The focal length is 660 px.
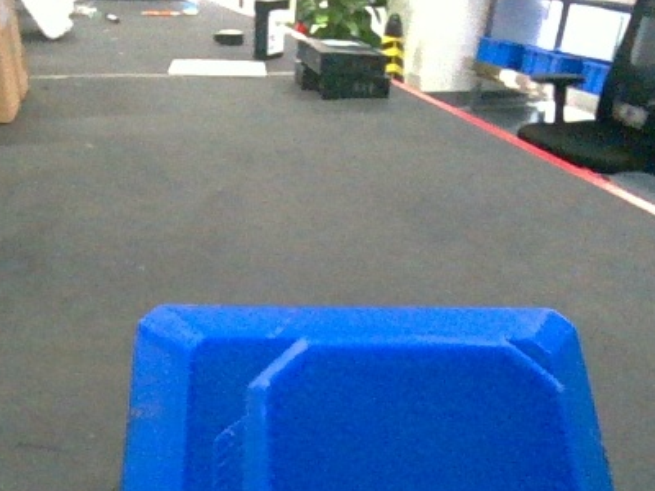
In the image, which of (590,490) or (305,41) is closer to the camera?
(590,490)

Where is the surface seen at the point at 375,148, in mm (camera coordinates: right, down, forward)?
(70, -144, 1022)

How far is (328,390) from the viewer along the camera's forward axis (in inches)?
2.48

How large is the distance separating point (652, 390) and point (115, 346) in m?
0.402

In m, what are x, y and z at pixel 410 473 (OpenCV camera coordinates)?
(0.008, 0.022, 0.062)

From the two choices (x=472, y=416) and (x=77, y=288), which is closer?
(x=472, y=416)

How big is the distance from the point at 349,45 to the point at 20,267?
89.7cm

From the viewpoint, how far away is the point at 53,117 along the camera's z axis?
42.42 inches

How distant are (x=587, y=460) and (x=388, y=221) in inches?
27.82

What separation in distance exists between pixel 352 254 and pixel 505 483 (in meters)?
0.617

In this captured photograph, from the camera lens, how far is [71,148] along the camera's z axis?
0.932 metres

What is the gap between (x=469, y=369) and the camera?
0.066 m

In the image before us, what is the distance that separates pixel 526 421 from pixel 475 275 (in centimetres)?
60.2

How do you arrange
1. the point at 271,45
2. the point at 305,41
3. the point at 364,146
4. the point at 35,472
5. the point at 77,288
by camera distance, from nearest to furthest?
the point at 35,472 → the point at 77,288 → the point at 364,146 → the point at 305,41 → the point at 271,45

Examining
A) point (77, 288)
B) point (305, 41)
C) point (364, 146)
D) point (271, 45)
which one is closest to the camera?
point (77, 288)

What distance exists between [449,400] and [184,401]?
0.026m

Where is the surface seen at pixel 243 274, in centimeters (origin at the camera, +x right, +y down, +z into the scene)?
(-8.0, 2.8, 62.2)

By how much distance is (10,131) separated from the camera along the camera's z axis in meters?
0.986

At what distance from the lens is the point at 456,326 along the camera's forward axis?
0.071m

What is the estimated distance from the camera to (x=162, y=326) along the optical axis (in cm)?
6.9

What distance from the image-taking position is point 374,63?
4.213ft

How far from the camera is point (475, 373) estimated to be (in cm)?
6.6

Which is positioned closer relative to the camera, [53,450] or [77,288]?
[53,450]
